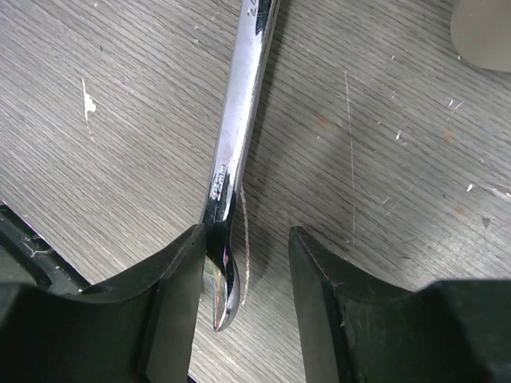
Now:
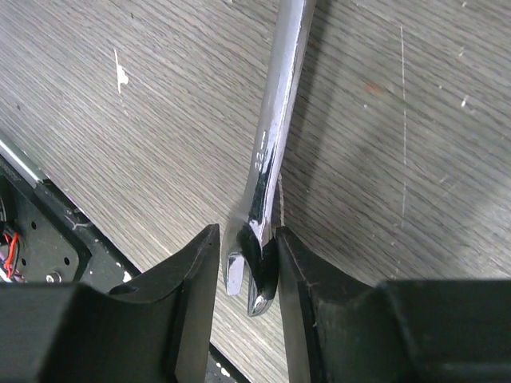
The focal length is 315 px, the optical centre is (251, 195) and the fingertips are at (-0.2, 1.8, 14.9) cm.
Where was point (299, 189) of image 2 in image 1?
[262, 211]
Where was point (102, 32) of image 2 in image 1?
[70, 62]
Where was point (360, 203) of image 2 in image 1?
[316, 223]
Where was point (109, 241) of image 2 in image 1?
[72, 267]
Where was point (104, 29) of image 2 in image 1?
[72, 59]
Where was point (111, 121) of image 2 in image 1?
[77, 147]
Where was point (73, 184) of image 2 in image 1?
[34, 210]
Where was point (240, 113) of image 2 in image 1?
[206, 142]
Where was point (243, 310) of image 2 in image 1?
[210, 329]
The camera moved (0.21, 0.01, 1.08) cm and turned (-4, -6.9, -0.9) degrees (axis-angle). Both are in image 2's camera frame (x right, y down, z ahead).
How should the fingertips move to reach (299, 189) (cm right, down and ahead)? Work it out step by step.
Match in image 1: (262, 211)
Lens distortion: small
With the camera's turn undone = (262, 211) rotated by (4, 6.9, 0.9) degrees = (300, 189)
Parallax in x = 300 − 299 = 1 px, too small to triangulate
Depth by eye ≈ 14.3 cm
Right of the camera = (x − centre x) × depth ÷ focal length = (299 − 251) × 14.3 ÷ 315 = 2.2 cm
Down from the camera = (y − centre y) × depth ÷ focal length = (189 − 195) × 14.3 ÷ 315 = -0.3 cm
From the fingertips = (right, down, depth) − fingertips = (2.2, -0.3, 14.3) − (-0.2, 1.8, 14.9) = (2.4, -2.1, -0.6) cm
If I closed now, would that point be between the fingertips? maybe
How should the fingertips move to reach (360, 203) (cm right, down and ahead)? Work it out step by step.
Match in image 1: (316, 223)
Lens distortion: small
With the camera's turn undone = (316, 223) rotated by (4, 6.9, 0.9) degrees = (356, 203)
Parallax in x = 356 − 360 = -4 px, too small to triangulate
Depth by eye ≈ 13.2 cm
Right of the camera = (x − centre x) × depth ÷ focal length = (360 − 251) × 13.2 ÷ 315 = 4.6 cm
Down from the camera = (y − centre y) × depth ÷ focal length = (203 − 195) × 13.2 ÷ 315 = 0.3 cm
From the fingertips = (right, down, depth) − fingertips = (4.6, 0.3, 13.2) − (-0.2, 1.8, 14.9) = (4.8, -1.5, -1.7) cm
If I closed now, would that point be between the fingertips? no
